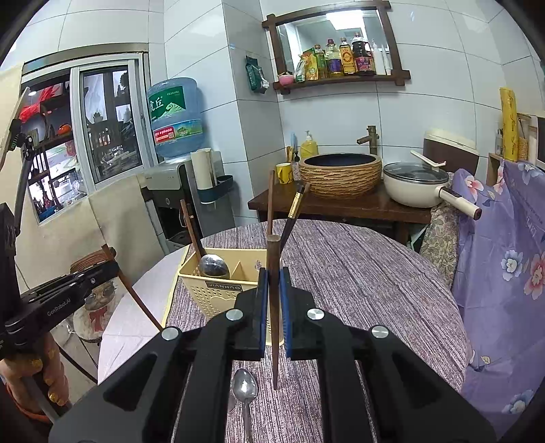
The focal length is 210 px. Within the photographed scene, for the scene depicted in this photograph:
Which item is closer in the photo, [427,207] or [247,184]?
[427,207]

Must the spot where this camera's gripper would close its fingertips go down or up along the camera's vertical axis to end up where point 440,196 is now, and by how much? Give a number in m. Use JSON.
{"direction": "up", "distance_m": 0.118}

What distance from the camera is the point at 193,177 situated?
2.843 feet

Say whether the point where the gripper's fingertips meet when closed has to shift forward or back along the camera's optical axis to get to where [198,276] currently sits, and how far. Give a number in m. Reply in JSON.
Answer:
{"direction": "forward", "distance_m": 0.129}

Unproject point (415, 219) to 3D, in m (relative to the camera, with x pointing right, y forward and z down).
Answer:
(0.517, 0.630, -0.002)

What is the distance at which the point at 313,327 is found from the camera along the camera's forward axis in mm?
74

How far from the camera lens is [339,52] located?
77.4 centimetres

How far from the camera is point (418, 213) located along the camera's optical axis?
617 mm

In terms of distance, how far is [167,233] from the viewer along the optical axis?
107.5cm

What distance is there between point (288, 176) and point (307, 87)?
21.38 inches

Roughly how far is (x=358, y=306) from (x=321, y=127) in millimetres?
1023

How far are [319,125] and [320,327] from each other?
3.933 feet

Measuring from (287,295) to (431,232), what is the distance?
0.773m

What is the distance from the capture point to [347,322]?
31.9 cm

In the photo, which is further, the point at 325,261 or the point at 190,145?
the point at 190,145

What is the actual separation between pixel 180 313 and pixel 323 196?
0.688 meters

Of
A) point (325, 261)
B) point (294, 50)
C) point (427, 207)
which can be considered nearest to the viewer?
point (325, 261)

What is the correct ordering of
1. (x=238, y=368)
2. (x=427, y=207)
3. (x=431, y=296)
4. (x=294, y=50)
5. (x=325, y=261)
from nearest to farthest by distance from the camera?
1. (x=238, y=368)
2. (x=431, y=296)
3. (x=325, y=261)
4. (x=427, y=207)
5. (x=294, y=50)

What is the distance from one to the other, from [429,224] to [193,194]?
97.1cm

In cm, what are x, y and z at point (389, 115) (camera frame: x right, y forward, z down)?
(61.5, 87.3, -55.1)

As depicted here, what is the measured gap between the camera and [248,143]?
945mm

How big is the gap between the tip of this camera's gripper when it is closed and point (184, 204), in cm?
23.2

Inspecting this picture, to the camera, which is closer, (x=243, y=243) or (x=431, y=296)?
(x=431, y=296)

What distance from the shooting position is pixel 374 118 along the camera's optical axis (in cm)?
92.2

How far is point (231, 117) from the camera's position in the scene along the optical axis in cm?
88.3

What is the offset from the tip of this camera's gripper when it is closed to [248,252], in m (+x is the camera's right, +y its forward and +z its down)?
(-0.035, 0.176, 0.011)

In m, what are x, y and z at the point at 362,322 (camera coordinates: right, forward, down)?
(0.159, 0.311, 0.180)
